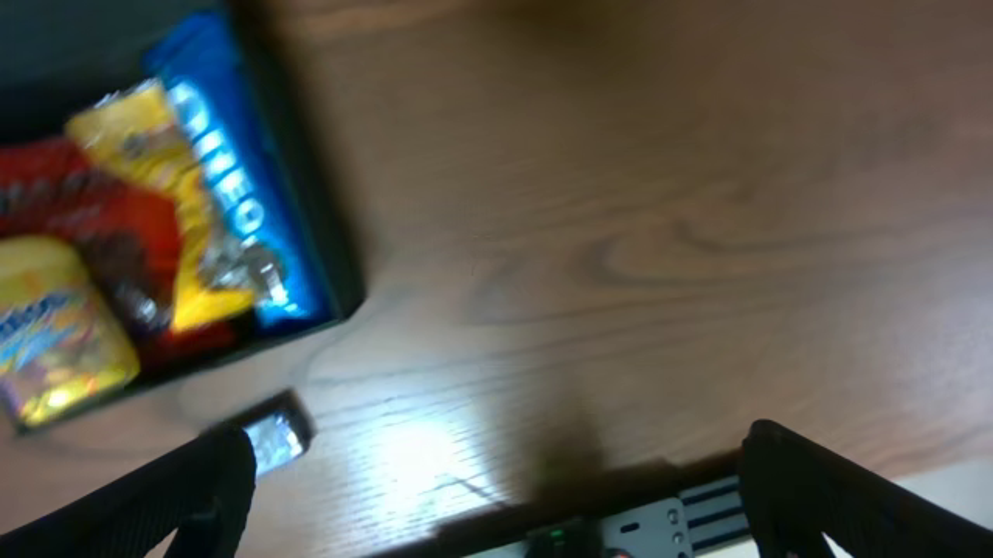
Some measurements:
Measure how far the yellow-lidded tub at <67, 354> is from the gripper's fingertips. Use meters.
The yellow-lidded tub at <67, 354> is 0.28 m away.

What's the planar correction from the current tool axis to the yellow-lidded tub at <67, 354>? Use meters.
It's 0.23 m left and 0.08 m down in the gripper's frame.

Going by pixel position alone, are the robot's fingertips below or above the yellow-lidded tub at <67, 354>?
The robot's fingertips appear below the yellow-lidded tub at <67, 354> in the frame.

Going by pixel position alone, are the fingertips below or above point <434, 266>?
The fingertips appear below point <434, 266> in the image.

